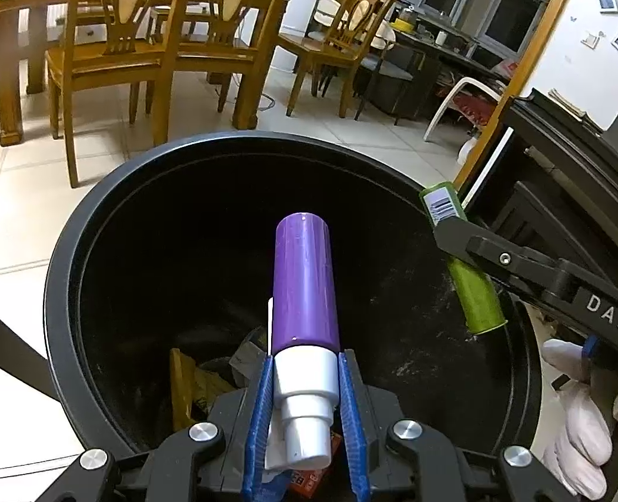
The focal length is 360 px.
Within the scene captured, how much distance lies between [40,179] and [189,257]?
1.430 m

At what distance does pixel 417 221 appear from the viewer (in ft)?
0.945

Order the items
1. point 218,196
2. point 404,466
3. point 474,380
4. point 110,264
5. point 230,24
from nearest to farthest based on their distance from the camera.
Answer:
point 404,466
point 110,264
point 474,380
point 218,196
point 230,24

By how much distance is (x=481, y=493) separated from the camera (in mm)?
60

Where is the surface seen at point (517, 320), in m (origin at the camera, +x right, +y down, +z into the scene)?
(0.135, 0.043, 0.204)

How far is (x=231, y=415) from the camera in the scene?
0.283 feet

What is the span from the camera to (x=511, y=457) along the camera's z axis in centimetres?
6.2

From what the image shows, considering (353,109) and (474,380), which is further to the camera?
(353,109)

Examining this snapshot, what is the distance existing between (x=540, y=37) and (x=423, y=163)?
1.201 m

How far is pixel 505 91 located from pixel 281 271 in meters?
2.136

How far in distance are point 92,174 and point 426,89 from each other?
2.590m

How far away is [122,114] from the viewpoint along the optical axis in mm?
1719

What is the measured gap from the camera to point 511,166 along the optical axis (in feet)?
5.115

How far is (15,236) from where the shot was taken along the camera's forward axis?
976 mm

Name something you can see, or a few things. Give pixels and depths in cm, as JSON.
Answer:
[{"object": "purple bottle", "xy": [304, 281], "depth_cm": 13.9}, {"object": "bin", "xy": [79, 294], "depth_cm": 13.9}]

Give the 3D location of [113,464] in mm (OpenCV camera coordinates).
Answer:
(-44, 47, 62)

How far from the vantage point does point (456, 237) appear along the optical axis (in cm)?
20.1

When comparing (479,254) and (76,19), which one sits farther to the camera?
(76,19)
